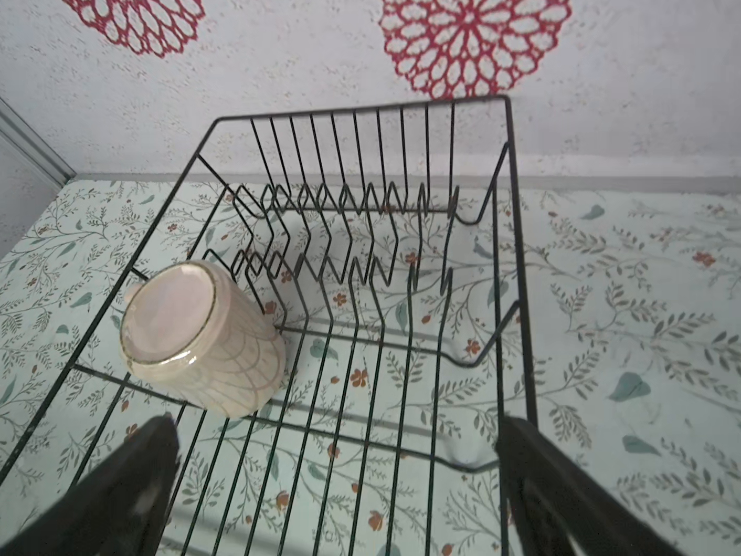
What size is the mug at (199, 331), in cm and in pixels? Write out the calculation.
Physical span ≈ 13.8 cm
Edge pixels: (126, 296), (283, 372)
Span in pixels = √((283 − 126)² + (372 − 296)²) = 174 px
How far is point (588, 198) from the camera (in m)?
0.381
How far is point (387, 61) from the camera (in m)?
0.386
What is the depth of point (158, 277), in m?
0.261
